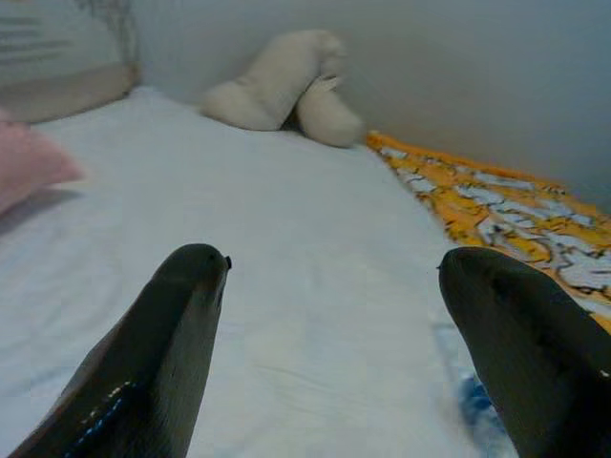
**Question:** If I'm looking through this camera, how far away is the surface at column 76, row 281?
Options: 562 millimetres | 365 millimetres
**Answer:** 365 millimetres

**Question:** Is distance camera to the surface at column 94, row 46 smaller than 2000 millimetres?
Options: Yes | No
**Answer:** Yes

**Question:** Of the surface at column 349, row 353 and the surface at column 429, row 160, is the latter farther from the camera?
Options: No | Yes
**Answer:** Yes

